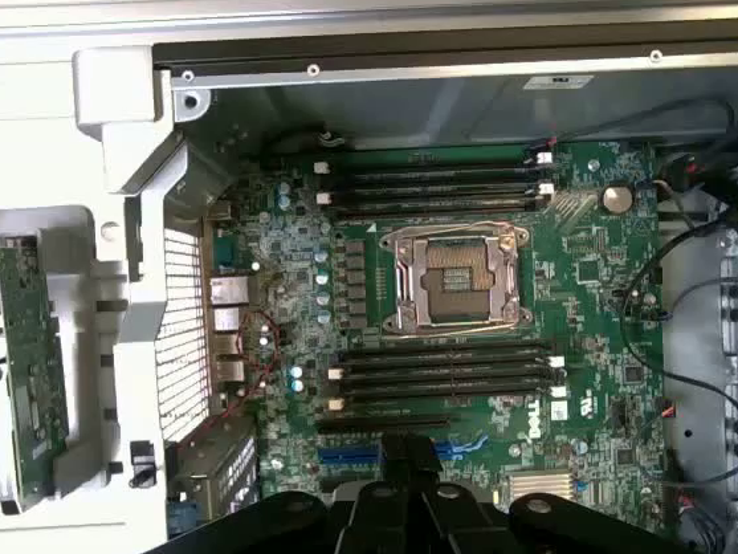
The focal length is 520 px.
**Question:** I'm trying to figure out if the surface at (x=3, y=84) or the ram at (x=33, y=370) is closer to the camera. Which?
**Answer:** The ram at (x=33, y=370) is closest.

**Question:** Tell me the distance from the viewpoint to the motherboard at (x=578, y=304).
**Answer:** About 36.1cm from the camera.

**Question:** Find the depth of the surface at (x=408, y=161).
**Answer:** That's 36.1cm.

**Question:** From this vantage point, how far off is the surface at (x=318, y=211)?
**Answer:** Looks like 36.0cm.

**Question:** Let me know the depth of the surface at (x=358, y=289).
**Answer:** Roughly 35.5cm.

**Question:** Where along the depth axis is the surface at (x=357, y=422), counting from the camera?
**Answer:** About 35.5cm from the camera.

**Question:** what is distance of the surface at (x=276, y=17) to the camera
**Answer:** Its depth is about 37.7cm.

